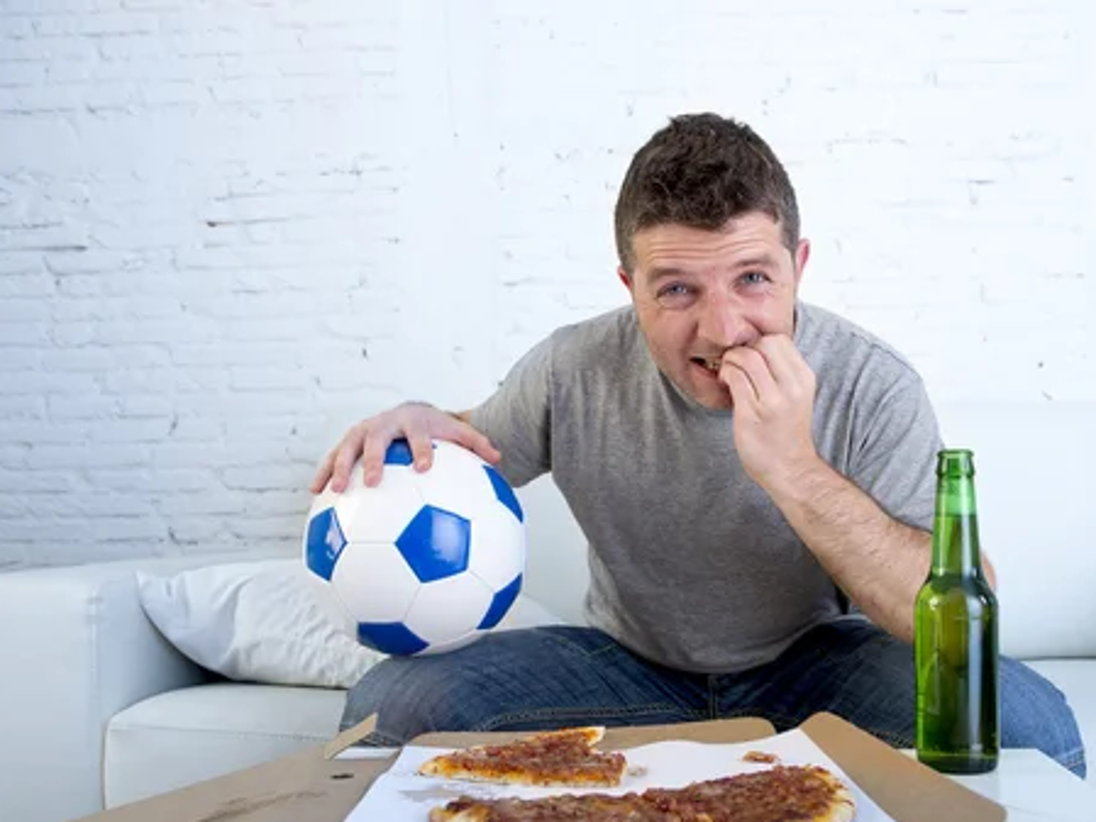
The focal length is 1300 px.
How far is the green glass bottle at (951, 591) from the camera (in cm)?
118.5
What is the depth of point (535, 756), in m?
1.139
